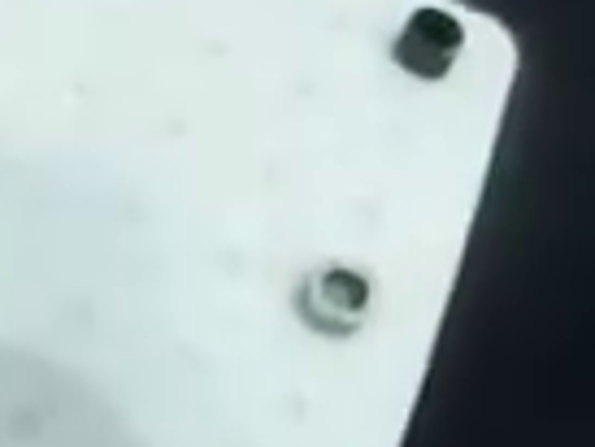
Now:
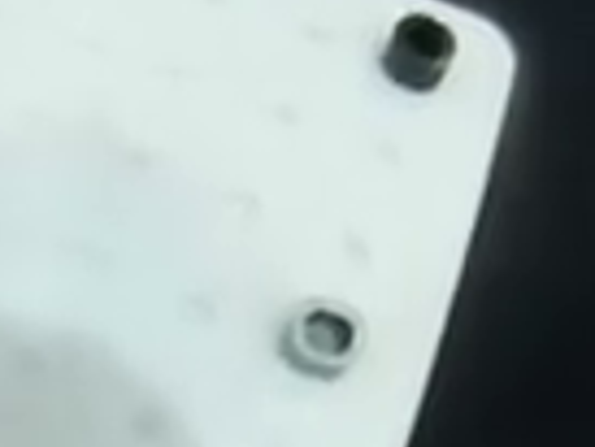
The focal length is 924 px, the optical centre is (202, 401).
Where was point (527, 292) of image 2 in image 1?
[528, 266]
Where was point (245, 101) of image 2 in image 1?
[268, 80]
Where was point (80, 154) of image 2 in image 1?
[113, 120]
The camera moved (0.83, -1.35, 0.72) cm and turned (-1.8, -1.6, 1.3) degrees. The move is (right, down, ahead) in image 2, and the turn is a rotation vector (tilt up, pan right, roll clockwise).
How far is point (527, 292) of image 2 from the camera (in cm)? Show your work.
In image 1: (528, 266)
Lens distortion: too large to triangulate
Depth ≈ 16.3 cm
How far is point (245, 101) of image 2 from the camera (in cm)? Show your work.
In image 1: (268, 80)
Lens distortion: too large to triangulate
Depth ≈ 16.0 cm
